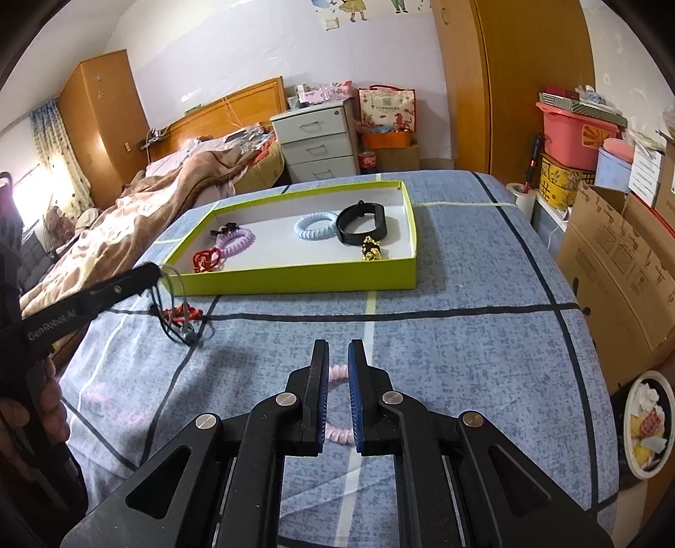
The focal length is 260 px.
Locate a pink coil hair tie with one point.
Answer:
(338,373)

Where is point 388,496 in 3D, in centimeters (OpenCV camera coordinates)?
(2.8, 11.2, 10.0)

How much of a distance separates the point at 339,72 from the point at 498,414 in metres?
1.82

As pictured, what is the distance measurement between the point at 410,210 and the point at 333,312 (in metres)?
0.12

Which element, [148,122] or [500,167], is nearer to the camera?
[500,167]

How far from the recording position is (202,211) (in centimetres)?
45.2

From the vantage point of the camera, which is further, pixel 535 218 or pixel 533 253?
pixel 535 218

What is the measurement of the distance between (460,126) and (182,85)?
2080 millimetres

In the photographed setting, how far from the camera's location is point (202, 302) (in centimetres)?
24.4

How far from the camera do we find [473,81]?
680 mm

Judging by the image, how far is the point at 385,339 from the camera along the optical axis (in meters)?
0.17

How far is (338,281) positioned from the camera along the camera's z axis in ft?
0.68

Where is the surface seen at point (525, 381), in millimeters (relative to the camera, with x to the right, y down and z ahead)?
(120, 62, 123)

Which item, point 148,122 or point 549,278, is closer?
point 549,278

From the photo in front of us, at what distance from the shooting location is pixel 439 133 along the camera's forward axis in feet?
4.65

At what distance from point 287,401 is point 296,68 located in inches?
74.55

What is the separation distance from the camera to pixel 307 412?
0.07 metres

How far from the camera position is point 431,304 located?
186 mm
